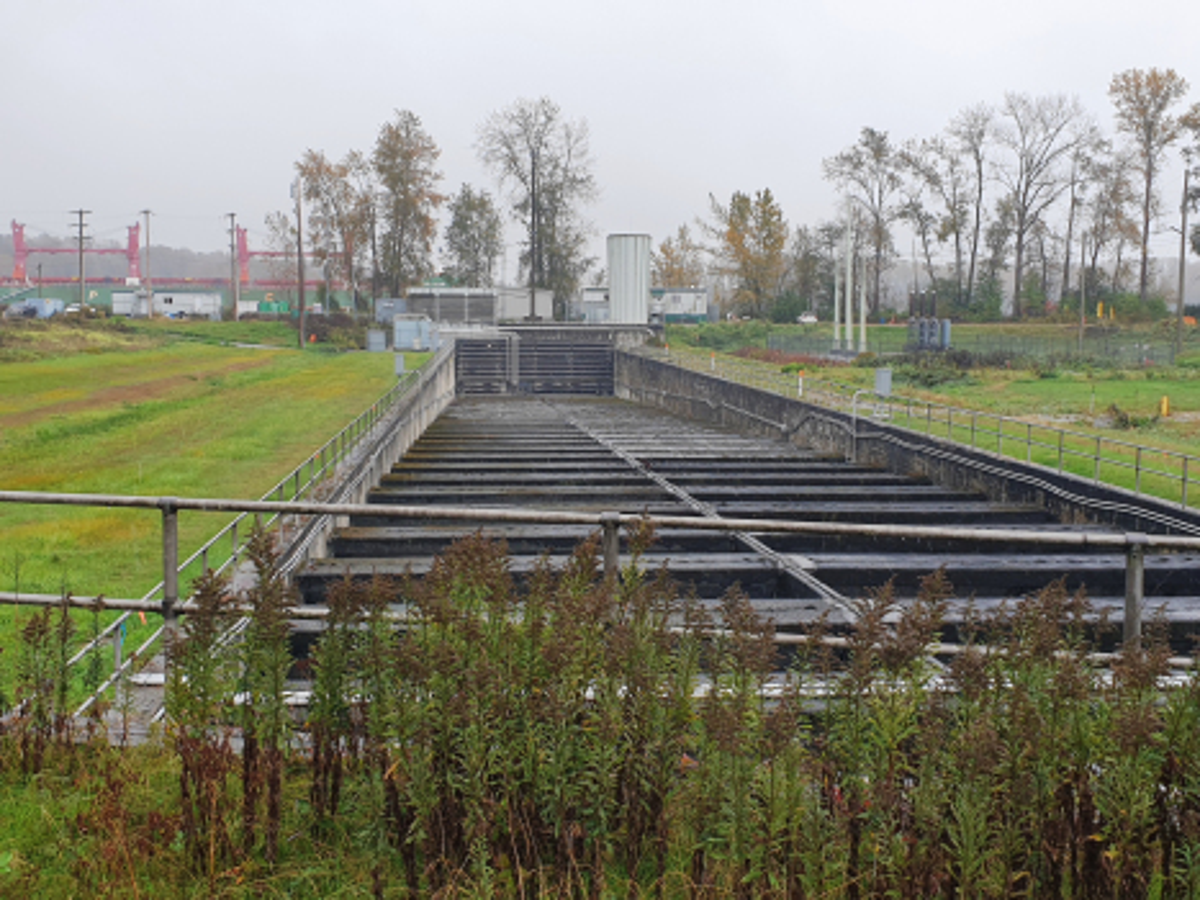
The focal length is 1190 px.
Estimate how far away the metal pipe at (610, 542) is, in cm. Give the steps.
Edges: (611, 511), (611, 580)
True span ≈ 27.2 cm
Apparent span = 580 − 511 = 69 px
Depth = focal length × true span / apparent span = 1190 × 27.2 / 69 = 469.1 cm
